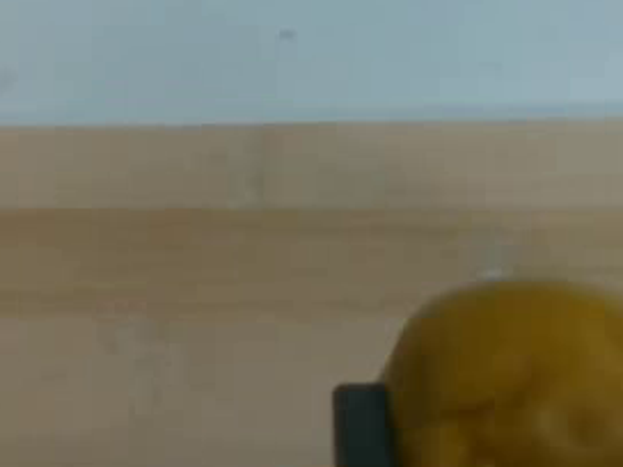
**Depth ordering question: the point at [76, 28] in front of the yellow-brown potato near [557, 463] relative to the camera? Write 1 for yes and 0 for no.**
0

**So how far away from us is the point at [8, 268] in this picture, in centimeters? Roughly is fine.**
30 cm

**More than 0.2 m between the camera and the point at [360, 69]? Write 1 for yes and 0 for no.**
1

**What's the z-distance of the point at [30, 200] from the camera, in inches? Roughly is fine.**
12 in

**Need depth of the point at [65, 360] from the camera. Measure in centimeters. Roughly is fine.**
30 cm

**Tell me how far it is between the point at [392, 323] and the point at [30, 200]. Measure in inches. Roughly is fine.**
3 in

